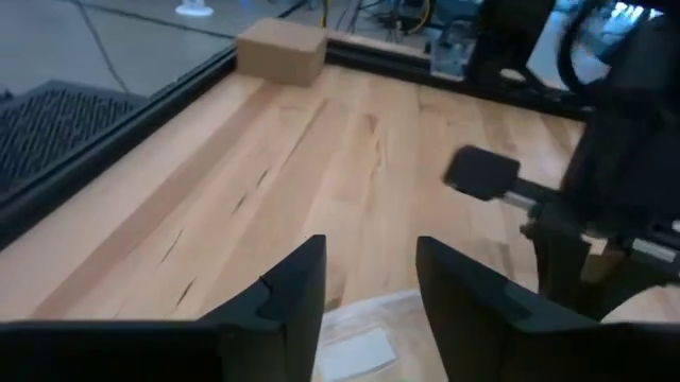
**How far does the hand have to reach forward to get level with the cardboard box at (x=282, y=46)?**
39.9 cm

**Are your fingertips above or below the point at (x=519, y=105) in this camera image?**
below

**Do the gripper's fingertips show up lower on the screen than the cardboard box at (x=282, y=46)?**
yes

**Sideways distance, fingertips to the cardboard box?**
left 9.2 cm

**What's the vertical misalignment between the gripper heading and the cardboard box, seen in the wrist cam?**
up 8.5 cm

